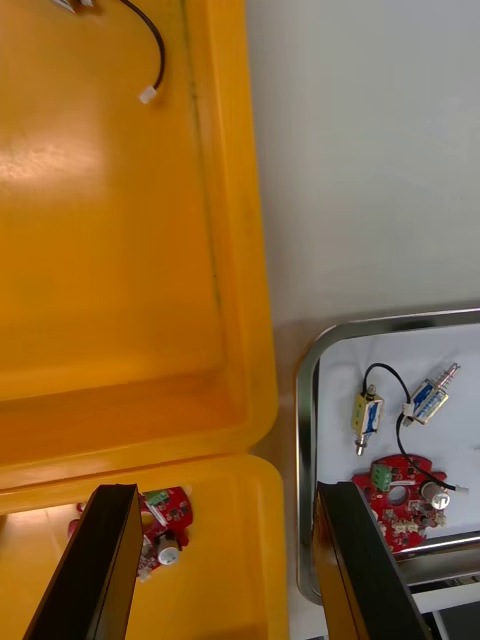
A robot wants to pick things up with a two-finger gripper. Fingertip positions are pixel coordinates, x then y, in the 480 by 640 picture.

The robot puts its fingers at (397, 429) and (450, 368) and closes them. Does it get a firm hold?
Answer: No

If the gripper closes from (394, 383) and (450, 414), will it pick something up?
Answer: Yes

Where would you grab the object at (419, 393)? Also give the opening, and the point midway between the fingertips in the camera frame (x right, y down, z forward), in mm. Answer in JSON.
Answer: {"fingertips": [[400, 384], [445, 413]], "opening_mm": 52, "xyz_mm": [151, 70, 306]}

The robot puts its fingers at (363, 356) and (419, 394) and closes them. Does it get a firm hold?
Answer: No

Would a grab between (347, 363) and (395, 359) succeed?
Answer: No

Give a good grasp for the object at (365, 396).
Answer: [[340, 414], [387, 412]]

